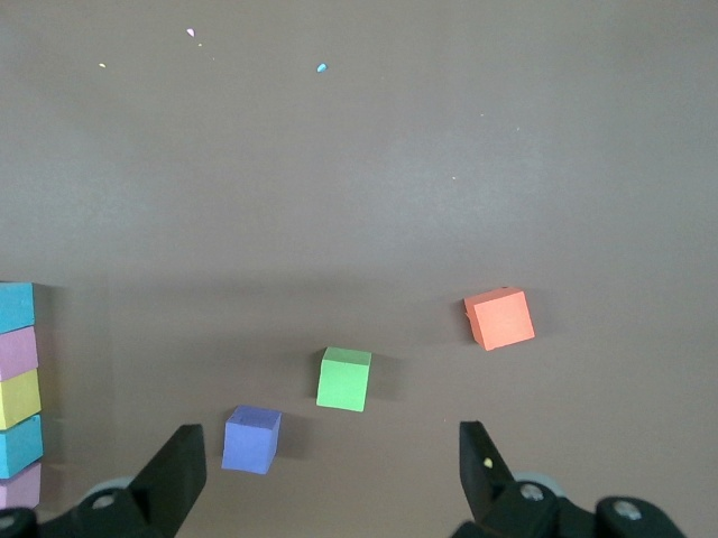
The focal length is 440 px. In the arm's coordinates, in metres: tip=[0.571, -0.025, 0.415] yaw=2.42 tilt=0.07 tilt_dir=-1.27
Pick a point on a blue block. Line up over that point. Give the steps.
Blue block: at (252, 426)
Spot straight below the gripper: (368, 290)
Offset right in the picture ≈ -0.147 m
Offset up in the picture ≈ -0.165 m
Picture right, in the arm's axes = (cos(yaw), sin(yaw)) = (cos(2.42), sin(2.42)) = (-0.751, 0.661)
Picture up, in the arm's axes = (-sin(yaw), cos(yaw)) = (-0.661, -0.751)
Move = offset right × picture right + offset up × picture up = -0.147 × (-0.751, 0.661) + (-0.165) × (-0.661, -0.751) = (0.219, 0.027) m
Goal = tip + move = (0.571, -0.025) + (0.219, 0.027) = (0.790, 0.002) m
Distance to move = √(0.219² + 0.027²) = 0.221 m
Lined up before the move (within 0.02 m)? 0.221 ≥ 0.02, so no
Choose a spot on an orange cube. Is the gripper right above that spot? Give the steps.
Orange cube: at (499, 318)
Spot straight below the gripper: (368, 290)
Offset right in the picture ≈ 0.158 m
Offset up in the picture ≈ -0.029 m
Picture right, in the arm's axes = (cos(yaw), sin(yaw)) = (cos(2.42), sin(2.42)) = (-0.751, 0.661)
Picture up, in the arm's axes = (-sin(yaw), cos(yaw)) = (-0.661, -0.751)
Move = offset right × picture right + offset up × picture up = 0.158 × (-0.751, 0.661) + (-0.029) × (-0.661, -0.751) = (-0.099, 0.126) m
Goal = tip + move = (0.571, -0.025) + (-0.099, 0.126) = (0.472, 0.101) m
Distance to move = √((-0.099)² + 0.126²) = 0.160 m
Lined up (within 0.02 m)? 0.160 ≥ 0.02, so no
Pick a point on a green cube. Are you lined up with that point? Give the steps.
Green cube: at (344, 367)
Spot straight below the gripper: (368, 290)
Offset right in the picture ≈ -0.028 m
Offset up in the picture ≈ -0.087 m
Picture right, in the arm's axes = (cos(yaw), sin(yaw)) = (cos(2.42), sin(2.42)) = (-0.751, 0.661)
Picture up, in the arm's axes = (-sin(yaw), cos(yaw)) = (-0.661, -0.751)
Move = offset right × picture right + offset up × picture up = -0.028 × (-0.751, 0.661) + (-0.087) × (-0.661, -0.751) = (0.079, 0.047) m
Goal = tip + move = (0.571, -0.025) + (0.079, 0.047) = (0.650, 0.022) m
Distance to move = √(0.079² + 0.047²) = 0.092 m
Lined up (within 0.02 m)? 0.092 ≥ 0.02, so no
